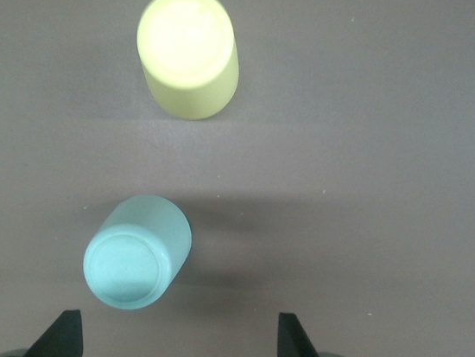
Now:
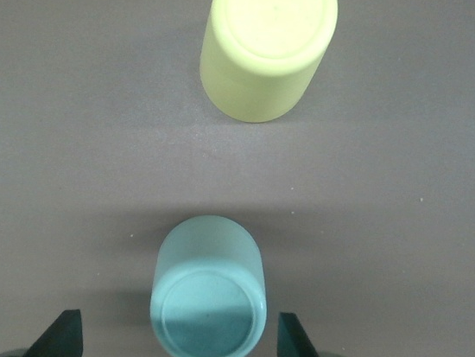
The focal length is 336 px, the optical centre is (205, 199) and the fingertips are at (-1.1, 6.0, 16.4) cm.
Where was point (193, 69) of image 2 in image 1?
[141, 71]
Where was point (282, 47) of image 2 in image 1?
[190, 69]
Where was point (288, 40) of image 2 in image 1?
[194, 63]
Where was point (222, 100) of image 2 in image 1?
[160, 101]
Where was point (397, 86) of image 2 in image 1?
[309, 96]
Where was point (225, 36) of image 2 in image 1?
[146, 59]
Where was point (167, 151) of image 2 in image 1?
[117, 139]
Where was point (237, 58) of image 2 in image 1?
[155, 75]
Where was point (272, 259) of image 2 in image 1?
[200, 235]
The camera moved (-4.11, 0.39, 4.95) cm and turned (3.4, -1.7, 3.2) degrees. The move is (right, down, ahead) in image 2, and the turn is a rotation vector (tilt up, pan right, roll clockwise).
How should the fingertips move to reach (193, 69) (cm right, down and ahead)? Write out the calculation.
Same point in image 1: (141, 71)
Lens distortion: small
With the camera's turn undone = (141, 71) rotated by (-3.4, 1.7, -3.2) degrees = (146, 97)
Parallax in x = 146 - 193 = -47 px
Pixels from centre = 146 - 205 = -59 px
Depth = (focal length * move right - pixels from centre * move ahead) / parallax = (336 * (-4.11) - (-59) * 4.95) / (-47) = (-1380.96 - (-292.05)) / (-47) = -1088.91 / (-47) = 23.2 cm
Right of the camera = (x - centre x) * depth / focal length = (193 - 205) * 23.2 / 336 = -0.8 cm
Down from the camera = (y - centre y) * depth / focal length = (69 - 199) * 23.2 / 336 = -9.0 cm
Offset = (right, down, depth) - fingertips = (-0.8, -9.0, 23.2) - (-1.1, 6.0, 16.4) = (0.3, -15.0, 6.8) cm
Between the fingers? no
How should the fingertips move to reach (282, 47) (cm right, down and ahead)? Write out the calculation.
Same point in image 1: (190, 69)
Lens distortion: small
With the camera's turn undone = (190, 69) rotated by (-3.4, 1.7, -3.2) degrees = (194, 92)
Parallax in x = 194 - 282 = -88 px
Pixels from centre = 194 - 205 = -11 px
Depth = (focal length * move right - pixels from centre * move ahead) / parallax = (336 * (-4.11) - (-11) * 4.95) / (-88) = (-1380.96 - (-54.45)) / (-88) = -1326.51 / (-88) = 15.1 cm
Right of the camera = (x - centre x) * depth / focal length = (282 - 205) * 15.1 / 336 = 3.5 cm
Down from the camera = (y - centre y) * depth / focal length = (47 - 199) * 15.1 / 336 = -6.8 cm
Offset = (right, down, depth) - fingertips = (3.5, -6.8, 15.1) - (-1.1, 6.0, 16.4) = (4.6, -12.8, -1.3) cm
Between the fingers? no
